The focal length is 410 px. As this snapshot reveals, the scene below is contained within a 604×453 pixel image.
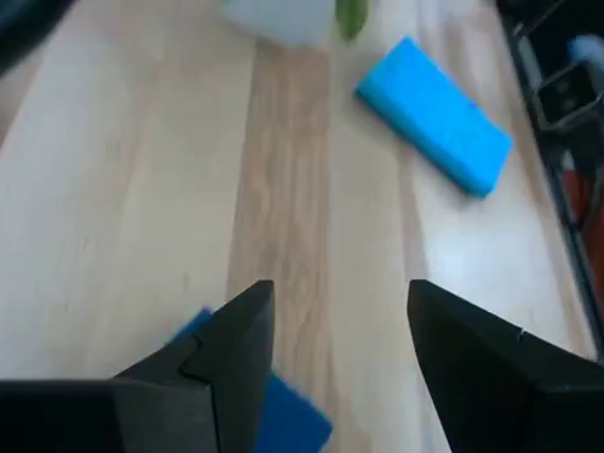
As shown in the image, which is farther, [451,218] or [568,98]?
[568,98]

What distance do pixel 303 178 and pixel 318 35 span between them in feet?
0.36

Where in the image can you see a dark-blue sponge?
[278, 415]

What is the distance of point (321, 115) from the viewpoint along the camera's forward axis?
8.89 inches

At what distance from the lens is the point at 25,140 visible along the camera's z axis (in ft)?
0.50

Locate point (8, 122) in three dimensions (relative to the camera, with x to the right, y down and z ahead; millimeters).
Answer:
(-109, -38, 151)

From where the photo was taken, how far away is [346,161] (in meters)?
0.22

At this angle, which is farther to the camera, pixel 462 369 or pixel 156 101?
pixel 156 101

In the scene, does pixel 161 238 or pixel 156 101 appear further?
pixel 156 101

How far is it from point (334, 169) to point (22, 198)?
0.446 ft

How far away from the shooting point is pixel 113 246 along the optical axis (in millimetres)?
149

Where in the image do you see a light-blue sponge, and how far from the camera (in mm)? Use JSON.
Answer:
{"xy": [430, 113], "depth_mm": 246}

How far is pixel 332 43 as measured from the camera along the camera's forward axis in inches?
10.16

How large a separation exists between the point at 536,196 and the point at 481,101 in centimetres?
8.4

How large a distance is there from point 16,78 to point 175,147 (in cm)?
6.4

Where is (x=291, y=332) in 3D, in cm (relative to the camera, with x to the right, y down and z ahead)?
(-0.4, 4.3, 16.4)

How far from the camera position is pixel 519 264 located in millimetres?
246

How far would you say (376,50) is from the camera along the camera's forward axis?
0.907ft

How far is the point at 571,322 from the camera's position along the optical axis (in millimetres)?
245
